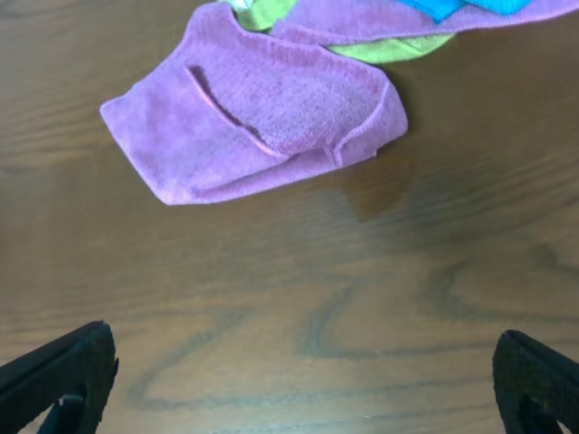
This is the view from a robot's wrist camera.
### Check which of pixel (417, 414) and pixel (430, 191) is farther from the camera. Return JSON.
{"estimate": "pixel (430, 191)"}

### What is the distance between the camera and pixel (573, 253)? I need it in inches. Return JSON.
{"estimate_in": 9.8}

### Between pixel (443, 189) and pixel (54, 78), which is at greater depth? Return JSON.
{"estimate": "pixel (54, 78)"}

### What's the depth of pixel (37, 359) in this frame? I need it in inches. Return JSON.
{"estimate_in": 2.9}

